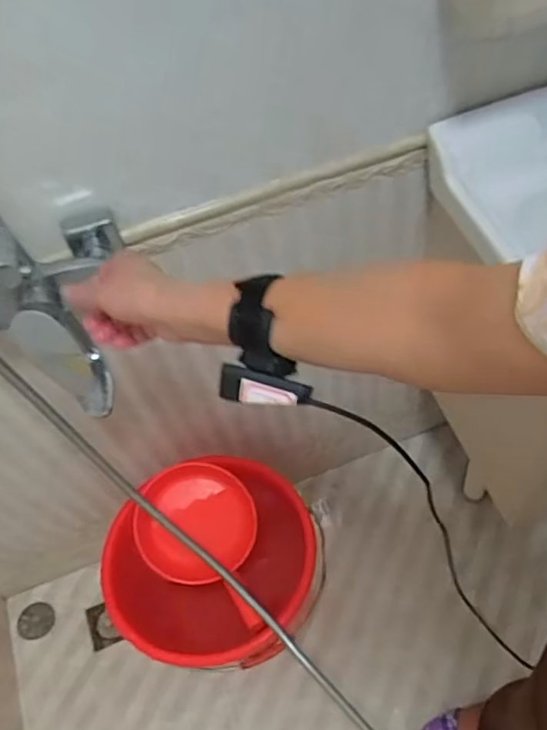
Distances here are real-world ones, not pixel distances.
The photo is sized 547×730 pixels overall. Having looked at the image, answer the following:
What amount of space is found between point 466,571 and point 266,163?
0.96 meters

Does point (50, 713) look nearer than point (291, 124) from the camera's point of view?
No

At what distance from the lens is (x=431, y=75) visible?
2.551 ft

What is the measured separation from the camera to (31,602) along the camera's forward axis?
1.43 m

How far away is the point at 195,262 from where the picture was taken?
0.82 meters

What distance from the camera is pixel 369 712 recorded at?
3.713 ft

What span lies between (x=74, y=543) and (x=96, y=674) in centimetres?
29.2

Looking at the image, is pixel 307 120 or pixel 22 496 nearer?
pixel 307 120

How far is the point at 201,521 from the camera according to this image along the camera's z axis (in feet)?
3.49

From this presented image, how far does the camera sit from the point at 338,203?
846 millimetres

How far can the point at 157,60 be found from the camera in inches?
26.56

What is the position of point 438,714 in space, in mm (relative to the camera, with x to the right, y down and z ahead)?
(330, 699, 1114)

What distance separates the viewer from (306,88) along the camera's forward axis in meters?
0.75

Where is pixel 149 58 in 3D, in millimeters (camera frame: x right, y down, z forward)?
(-117, -298, 668)

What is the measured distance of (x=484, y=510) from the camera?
1.32 metres

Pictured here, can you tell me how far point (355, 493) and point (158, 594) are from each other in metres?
0.57

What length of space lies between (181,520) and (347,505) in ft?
1.58

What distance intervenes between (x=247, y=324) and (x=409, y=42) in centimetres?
47.8

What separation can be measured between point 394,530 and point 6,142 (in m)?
1.07

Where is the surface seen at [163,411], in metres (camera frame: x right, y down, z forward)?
(-0.186, 0.085, 1.085)

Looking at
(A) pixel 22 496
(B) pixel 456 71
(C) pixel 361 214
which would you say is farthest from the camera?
(A) pixel 22 496

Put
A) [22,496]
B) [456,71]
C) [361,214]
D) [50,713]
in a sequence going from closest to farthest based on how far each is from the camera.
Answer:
[456,71] → [361,214] → [22,496] → [50,713]
